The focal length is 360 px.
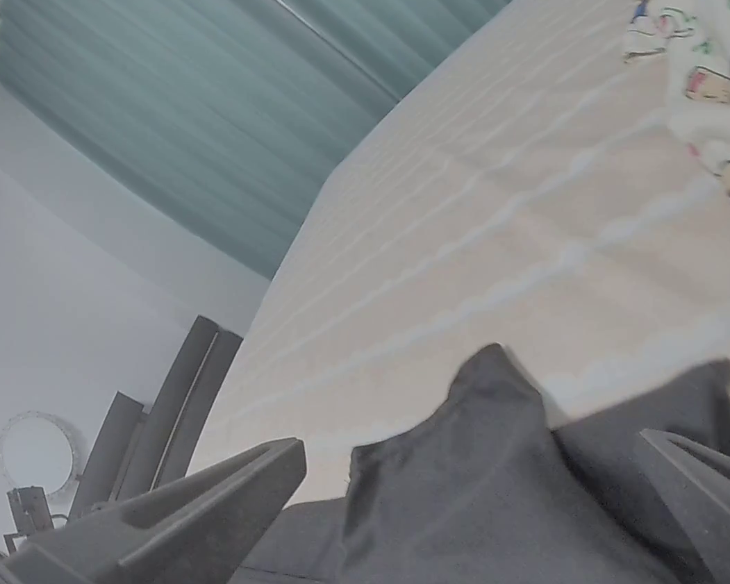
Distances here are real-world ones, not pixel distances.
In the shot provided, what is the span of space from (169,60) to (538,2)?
1.696 m

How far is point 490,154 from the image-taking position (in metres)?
0.333

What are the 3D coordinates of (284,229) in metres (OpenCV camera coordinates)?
(-0.515, -0.385, 2.293)

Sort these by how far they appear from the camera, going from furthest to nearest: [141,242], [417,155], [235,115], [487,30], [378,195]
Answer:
[141,242], [235,115], [487,30], [378,195], [417,155]

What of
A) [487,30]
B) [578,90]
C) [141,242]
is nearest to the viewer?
[578,90]

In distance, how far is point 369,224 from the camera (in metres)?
0.542

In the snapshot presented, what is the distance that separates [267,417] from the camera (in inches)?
18.86

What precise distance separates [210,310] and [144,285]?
439mm

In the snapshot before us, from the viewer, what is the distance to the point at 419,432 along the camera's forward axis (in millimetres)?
211

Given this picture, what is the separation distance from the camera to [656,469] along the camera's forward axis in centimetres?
6.3

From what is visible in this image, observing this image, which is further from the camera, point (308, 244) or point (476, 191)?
point (308, 244)

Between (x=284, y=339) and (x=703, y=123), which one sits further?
(x=284, y=339)

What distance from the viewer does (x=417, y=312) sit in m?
0.295

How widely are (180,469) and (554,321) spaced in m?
2.044

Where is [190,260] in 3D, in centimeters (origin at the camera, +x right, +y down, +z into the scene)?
(-115.1, -19.1, 233.7)

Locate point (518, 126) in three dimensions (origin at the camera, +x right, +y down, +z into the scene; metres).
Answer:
(0.149, -0.167, 0.315)

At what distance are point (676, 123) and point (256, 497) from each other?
0.210 meters

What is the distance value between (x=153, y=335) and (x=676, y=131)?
2.570 metres

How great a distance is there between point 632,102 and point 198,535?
31.0 centimetres

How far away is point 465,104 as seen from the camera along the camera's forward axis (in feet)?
1.649

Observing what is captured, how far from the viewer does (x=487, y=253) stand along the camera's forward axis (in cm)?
25.4

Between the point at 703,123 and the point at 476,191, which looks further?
the point at 476,191

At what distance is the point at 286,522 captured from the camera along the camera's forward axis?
292mm
